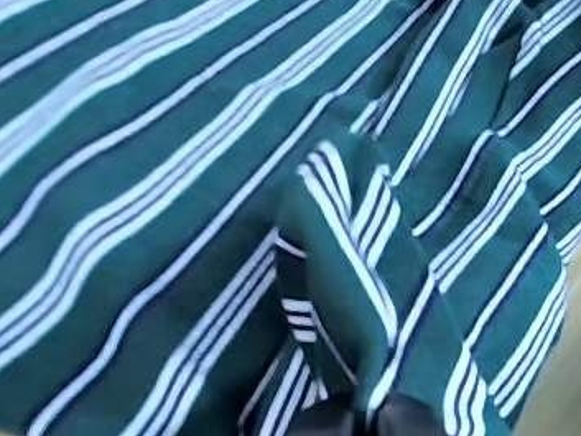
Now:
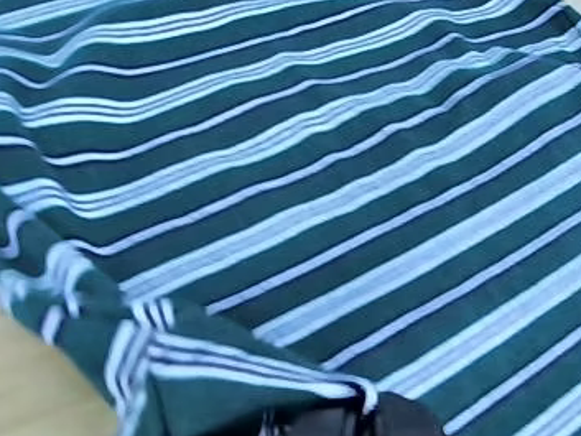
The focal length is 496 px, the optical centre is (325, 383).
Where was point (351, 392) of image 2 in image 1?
on the gripper
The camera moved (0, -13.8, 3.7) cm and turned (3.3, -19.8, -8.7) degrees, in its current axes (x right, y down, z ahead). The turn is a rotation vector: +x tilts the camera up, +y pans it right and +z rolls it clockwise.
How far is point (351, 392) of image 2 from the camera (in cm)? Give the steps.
Match in image 1: it moves with the camera, so can't triangulate
Depth ≈ 8.5 cm
